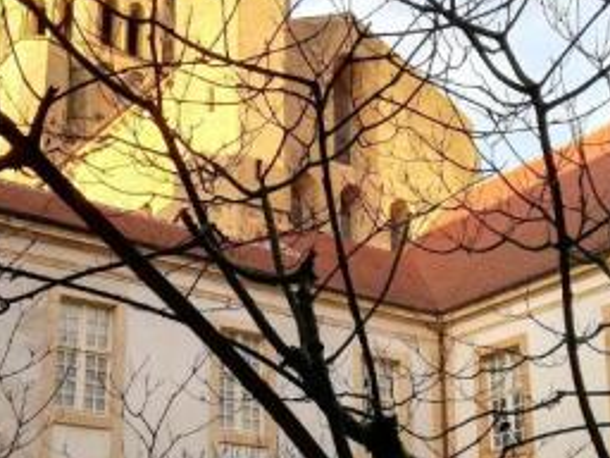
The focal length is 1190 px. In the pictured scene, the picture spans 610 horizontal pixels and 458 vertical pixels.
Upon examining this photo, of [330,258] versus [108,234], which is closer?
[108,234]

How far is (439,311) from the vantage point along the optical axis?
18.7 m

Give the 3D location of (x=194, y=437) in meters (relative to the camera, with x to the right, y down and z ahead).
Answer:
(-1.44, 2.71, 15.34)

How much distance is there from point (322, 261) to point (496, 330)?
9.52 ft

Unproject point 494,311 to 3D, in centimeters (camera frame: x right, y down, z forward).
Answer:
(277, 121, 1753)

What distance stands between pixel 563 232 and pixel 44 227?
1320 cm

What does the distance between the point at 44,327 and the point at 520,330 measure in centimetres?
681

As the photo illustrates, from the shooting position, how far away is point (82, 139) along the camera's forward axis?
11.1 feet

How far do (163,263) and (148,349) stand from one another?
7.85 feet

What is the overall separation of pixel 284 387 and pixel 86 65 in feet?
40.1

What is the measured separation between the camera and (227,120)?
75.2 ft

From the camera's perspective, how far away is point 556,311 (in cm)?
1630

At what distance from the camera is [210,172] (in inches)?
115

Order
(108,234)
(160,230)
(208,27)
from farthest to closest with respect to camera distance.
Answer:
1. (208,27)
2. (160,230)
3. (108,234)

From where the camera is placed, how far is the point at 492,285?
715 inches

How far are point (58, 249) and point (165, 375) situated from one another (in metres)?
2.16

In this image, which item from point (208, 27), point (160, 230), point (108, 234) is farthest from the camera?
point (208, 27)

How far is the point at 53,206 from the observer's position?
50.6ft

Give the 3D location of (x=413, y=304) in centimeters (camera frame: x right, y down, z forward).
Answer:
(168, 117, 1851)

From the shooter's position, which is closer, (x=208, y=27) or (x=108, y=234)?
(x=108, y=234)

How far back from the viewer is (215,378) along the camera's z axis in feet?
51.8

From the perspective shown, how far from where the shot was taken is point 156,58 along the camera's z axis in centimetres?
232

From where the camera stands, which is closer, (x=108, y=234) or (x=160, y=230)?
(x=108, y=234)
